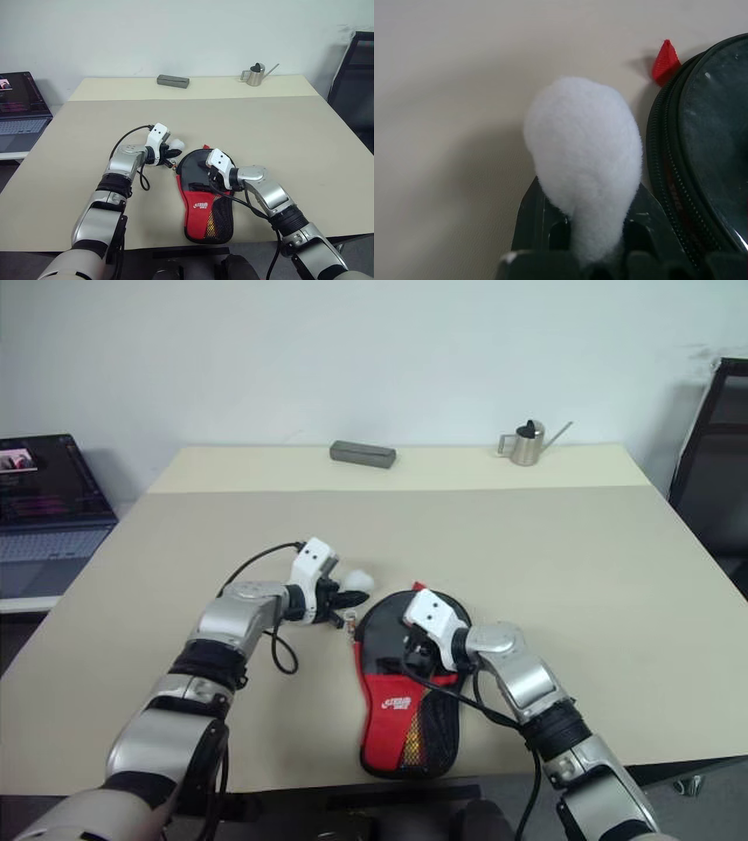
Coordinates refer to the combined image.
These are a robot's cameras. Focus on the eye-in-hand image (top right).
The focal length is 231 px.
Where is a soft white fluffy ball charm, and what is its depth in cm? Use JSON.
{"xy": [581, 169], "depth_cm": 5.6}
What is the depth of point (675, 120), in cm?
10.9
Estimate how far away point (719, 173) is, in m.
0.11
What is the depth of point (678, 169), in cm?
10.0
